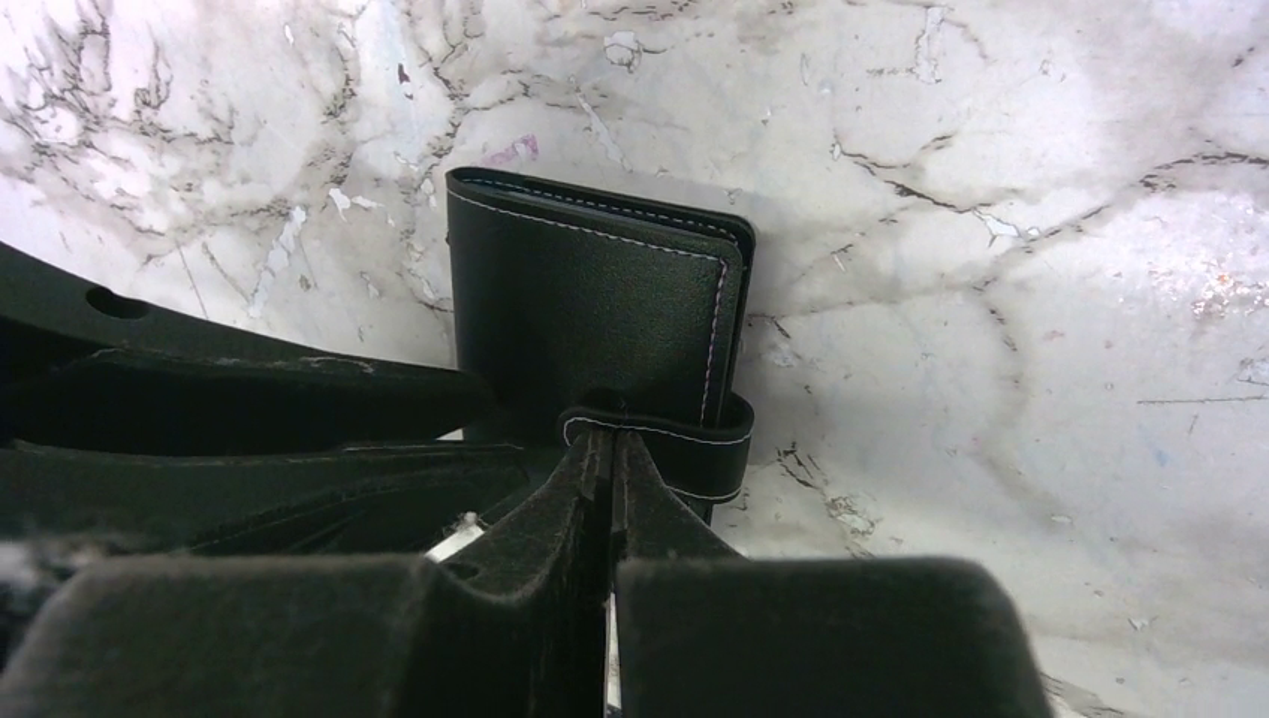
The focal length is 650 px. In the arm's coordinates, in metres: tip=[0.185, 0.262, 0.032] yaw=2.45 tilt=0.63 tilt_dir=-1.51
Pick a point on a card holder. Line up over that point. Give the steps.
Card holder: at (600, 275)
Going straight down, the gripper lands at: (657, 403)
Error right in the picture ≈ -0.005 m
Error up in the picture ≈ 0.039 m
Picture right, in the arm's axes = (cos(yaw), sin(yaw)) = (cos(2.45), sin(2.45)) = (-0.770, 0.638)
Picture up, in the arm's axes = (-sin(yaw), cos(yaw)) = (-0.638, -0.770)
Move = error right * picture right + error up * picture up = -0.005 * (-0.770, 0.638) + 0.039 * (-0.638, -0.770) = (-0.021, -0.033) m
Target = tip + move = (0.185, 0.262) + (-0.021, -0.033) = (0.164, 0.229) m
Distance to move = sqrt((-0.021)^2 + (-0.033)^2) = 0.039 m
Lined up before moving (within 0.02 m)? 0.039 >= 0.02, so no
